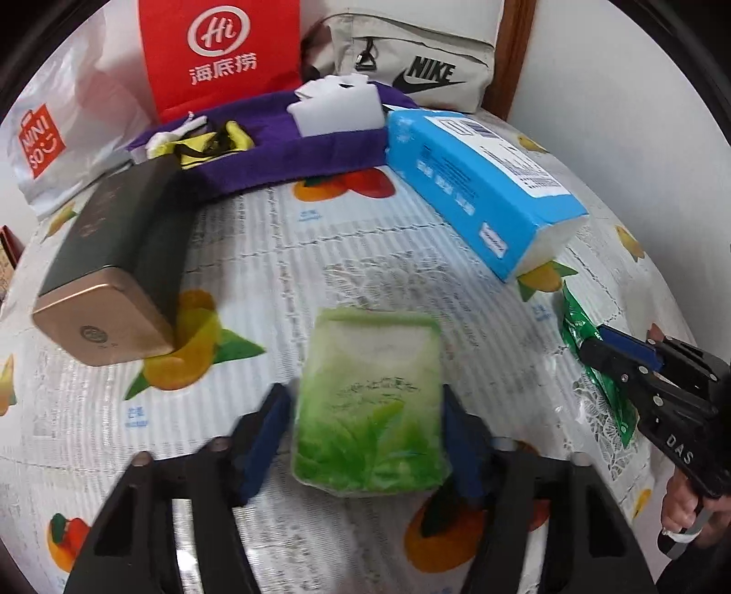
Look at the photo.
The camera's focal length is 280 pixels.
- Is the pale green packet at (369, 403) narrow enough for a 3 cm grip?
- No.
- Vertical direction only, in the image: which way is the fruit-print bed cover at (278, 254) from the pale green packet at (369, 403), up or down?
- Up.
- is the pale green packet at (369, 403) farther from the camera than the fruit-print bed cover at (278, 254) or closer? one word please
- Closer.
